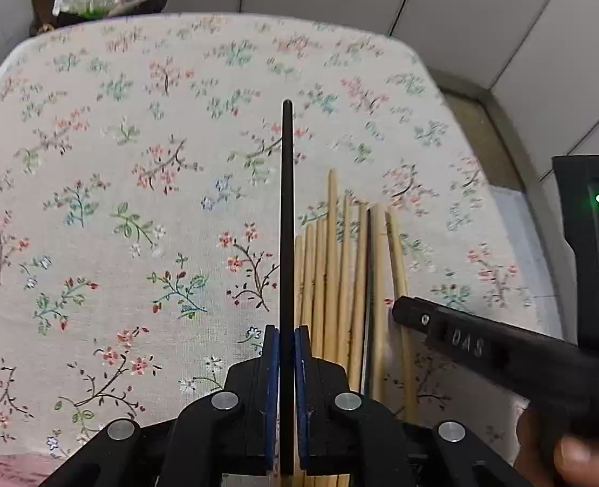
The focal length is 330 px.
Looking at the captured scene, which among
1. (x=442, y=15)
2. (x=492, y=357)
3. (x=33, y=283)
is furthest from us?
(x=442, y=15)

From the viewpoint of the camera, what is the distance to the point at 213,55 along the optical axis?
1.000 ft

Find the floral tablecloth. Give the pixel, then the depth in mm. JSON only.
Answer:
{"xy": [100, 183], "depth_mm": 219}

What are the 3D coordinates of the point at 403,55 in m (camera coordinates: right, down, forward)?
(0.142, -0.253, 0.380)

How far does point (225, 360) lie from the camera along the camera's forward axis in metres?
0.187

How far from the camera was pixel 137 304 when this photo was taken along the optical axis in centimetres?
19.0

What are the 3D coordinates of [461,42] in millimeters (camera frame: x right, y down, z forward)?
(471, -581, 748)

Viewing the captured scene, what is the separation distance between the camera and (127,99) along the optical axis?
0.260 m

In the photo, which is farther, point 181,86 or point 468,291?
point 181,86

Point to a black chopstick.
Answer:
(287, 237)

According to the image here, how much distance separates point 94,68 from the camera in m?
0.273

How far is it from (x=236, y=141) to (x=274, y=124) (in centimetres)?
3.9

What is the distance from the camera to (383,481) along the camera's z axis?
51mm

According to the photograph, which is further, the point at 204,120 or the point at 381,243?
the point at 204,120

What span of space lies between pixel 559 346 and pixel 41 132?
1.250 feet

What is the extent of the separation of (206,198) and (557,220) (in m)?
0.850

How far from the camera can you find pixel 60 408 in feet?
0.483

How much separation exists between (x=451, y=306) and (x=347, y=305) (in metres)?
0.088

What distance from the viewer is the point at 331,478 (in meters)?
0.161
